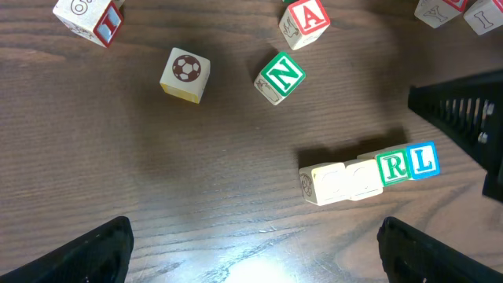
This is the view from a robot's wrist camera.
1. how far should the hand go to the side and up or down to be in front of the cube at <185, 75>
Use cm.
left: 5.1cm; up: 3.3cm
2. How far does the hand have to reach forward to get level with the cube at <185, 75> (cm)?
approximately 12.5cm
